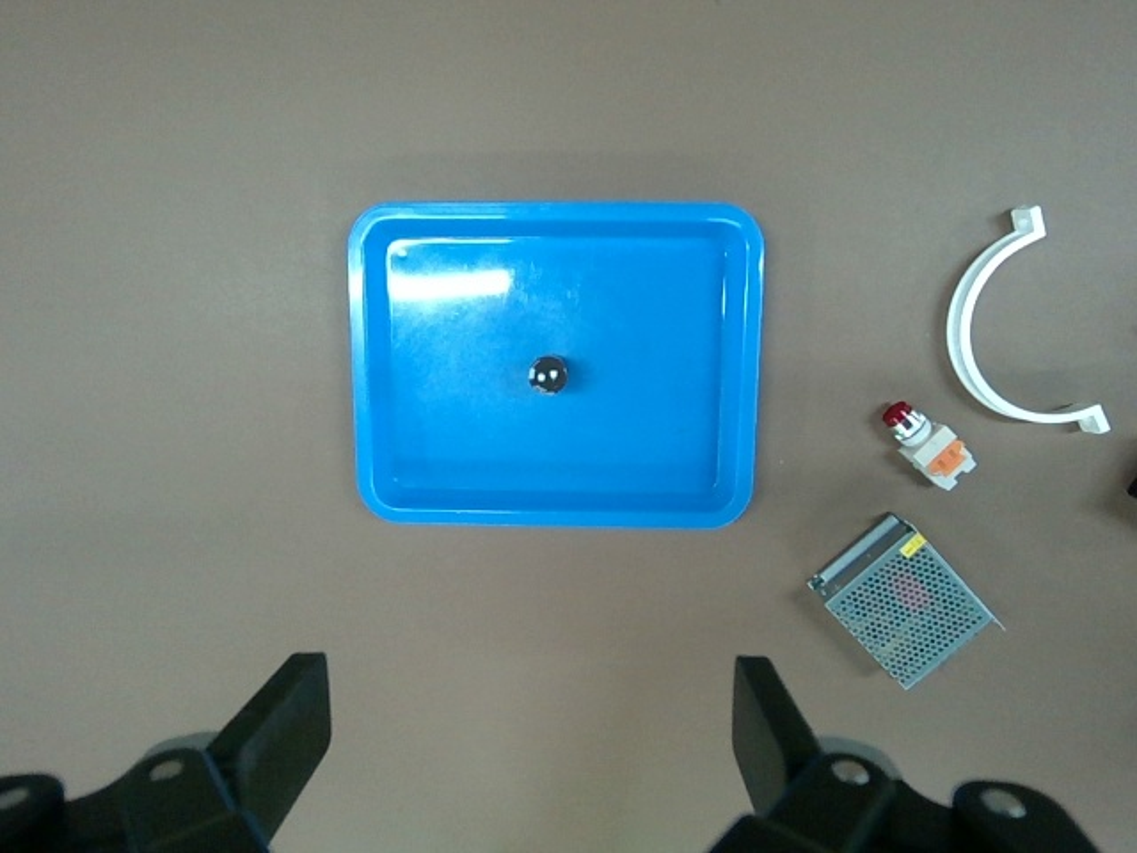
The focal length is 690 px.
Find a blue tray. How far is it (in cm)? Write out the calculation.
Location: (425, 498)
Edge pixels: (352, 366), (759, 366)
Apparent size = 759 - 352 = 407 px
True size ~ 33.5 cm
Distance = focal length * true size / apparent size = 690 * 33.5 / 407 = 56.8 cm
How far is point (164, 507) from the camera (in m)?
0.619
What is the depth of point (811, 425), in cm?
59.3
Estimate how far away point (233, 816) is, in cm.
8.7
